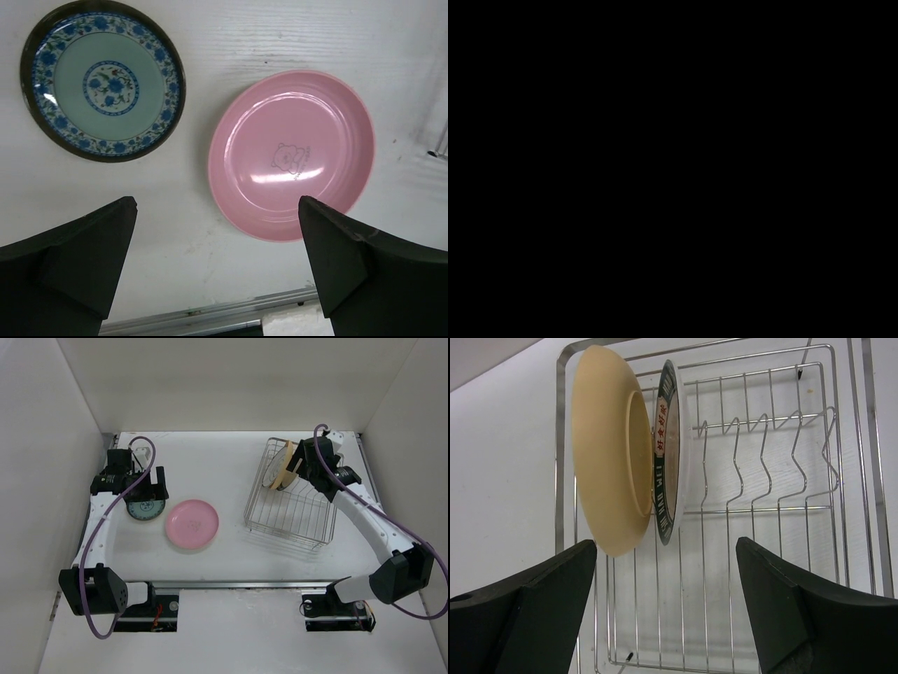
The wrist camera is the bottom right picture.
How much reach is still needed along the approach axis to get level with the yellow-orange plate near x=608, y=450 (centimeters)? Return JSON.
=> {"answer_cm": 7.6}
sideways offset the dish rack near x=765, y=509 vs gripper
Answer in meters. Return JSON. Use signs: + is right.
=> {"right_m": 0.118}
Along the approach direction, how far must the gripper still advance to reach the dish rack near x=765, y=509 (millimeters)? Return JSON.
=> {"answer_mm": 137}
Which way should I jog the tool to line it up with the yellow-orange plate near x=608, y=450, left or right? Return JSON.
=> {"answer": "left"}
